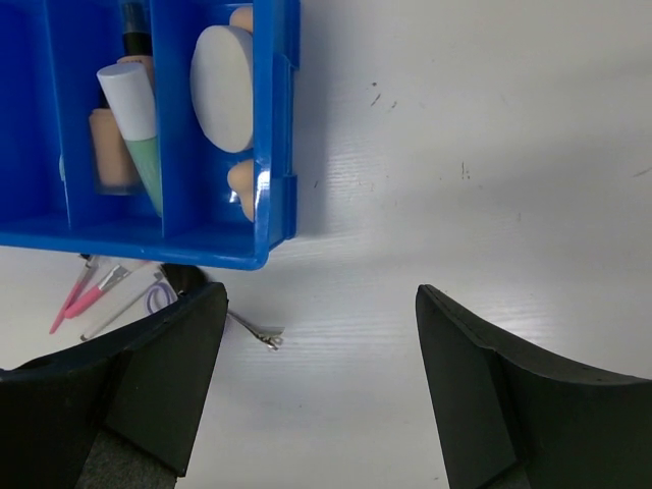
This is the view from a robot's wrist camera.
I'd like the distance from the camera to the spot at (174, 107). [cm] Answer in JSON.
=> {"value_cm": 29.9}
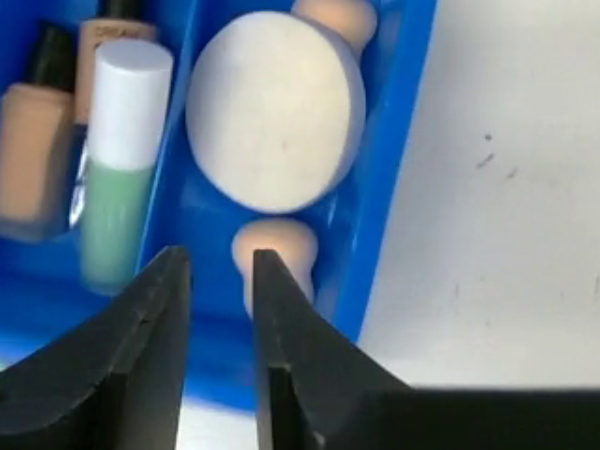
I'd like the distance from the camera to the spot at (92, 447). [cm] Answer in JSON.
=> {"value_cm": 6.7}
